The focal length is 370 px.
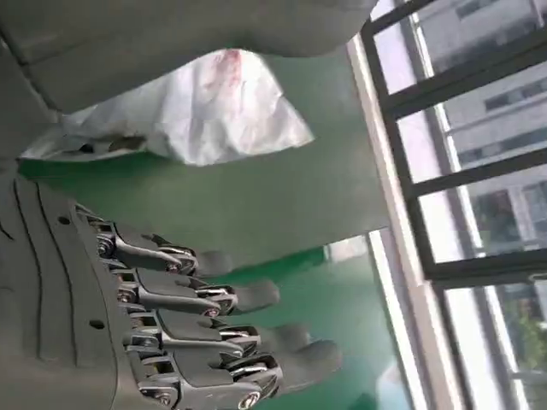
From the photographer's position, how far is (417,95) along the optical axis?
8.673 feet

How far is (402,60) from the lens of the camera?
269.4 centimetres

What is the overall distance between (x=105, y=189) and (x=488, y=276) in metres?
2.704

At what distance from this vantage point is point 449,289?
8.615 feet

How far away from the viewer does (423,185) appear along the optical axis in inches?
106.36

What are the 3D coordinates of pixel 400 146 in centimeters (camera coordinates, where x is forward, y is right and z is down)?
(274.1, 92.8, -42.9)

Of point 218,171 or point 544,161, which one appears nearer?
point 218,171

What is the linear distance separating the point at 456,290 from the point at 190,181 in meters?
2.734

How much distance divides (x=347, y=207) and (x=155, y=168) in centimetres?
33.5

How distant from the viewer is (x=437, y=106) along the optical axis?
2604 mm

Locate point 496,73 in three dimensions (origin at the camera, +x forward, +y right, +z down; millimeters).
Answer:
(2355, 1397, -830)

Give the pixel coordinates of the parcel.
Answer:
(197, 114)

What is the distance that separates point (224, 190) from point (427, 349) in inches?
103.52

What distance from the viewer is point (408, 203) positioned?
2745 mm

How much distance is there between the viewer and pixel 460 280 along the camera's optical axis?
2.565 m

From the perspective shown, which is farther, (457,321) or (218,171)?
(457,321)

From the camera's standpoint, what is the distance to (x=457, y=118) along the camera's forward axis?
253.9cm
